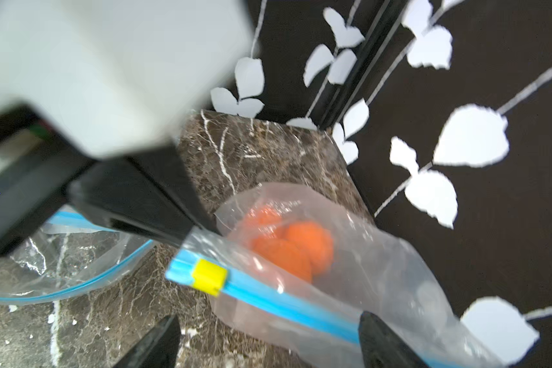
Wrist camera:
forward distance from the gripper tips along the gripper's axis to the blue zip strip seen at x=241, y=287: 1 cm
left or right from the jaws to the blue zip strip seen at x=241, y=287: left
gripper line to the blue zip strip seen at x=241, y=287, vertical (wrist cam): up by 1 cm
